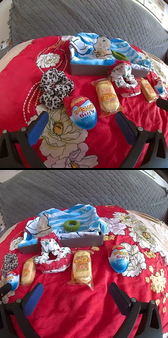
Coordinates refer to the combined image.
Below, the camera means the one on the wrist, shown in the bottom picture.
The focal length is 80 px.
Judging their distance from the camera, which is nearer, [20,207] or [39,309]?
[39,309]

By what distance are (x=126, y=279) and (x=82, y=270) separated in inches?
4.03

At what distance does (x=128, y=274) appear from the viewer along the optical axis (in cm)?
16.3

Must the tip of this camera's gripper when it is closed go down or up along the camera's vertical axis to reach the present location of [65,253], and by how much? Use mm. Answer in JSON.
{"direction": "up", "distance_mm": 48}

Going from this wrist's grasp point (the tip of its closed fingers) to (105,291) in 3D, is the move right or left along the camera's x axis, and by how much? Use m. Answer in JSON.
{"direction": "right", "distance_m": 0.055}

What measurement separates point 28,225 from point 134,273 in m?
0.42

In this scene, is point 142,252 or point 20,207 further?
point 20,207

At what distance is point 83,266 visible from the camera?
0.16m

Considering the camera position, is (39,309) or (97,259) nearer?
(39,309)

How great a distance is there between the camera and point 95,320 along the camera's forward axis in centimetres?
11.0

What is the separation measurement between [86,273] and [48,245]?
11.5cm

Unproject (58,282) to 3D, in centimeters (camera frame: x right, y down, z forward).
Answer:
(-5.5, 6.4, 16.3)

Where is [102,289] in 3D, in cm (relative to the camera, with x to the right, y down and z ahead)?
(3.9, 7.1, 14.5)

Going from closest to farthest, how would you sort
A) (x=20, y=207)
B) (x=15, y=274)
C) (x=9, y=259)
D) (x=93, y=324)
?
(x=93, y=324)
(x=15, y=274)
(x=9, y=259)
(x=20, y=207)

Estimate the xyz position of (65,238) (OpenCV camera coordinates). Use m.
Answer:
(-0.049, -0.043, 0.212)

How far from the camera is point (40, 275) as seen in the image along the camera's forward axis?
0.576 ft

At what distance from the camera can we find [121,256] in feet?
0.51

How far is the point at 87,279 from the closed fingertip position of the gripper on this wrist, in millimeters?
24

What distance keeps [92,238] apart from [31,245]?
0.631 feet

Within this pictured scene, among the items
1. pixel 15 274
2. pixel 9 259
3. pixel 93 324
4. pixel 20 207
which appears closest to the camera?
pixel 93 324

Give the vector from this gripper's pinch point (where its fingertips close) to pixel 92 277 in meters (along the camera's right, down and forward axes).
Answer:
(0.029, 0.004, 0.039)

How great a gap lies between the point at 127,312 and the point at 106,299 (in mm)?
90

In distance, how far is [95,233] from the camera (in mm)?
198

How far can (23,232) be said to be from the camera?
0.33m

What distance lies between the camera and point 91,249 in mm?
228

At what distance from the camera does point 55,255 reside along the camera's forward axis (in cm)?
19.6

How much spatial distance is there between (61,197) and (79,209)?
312 mm
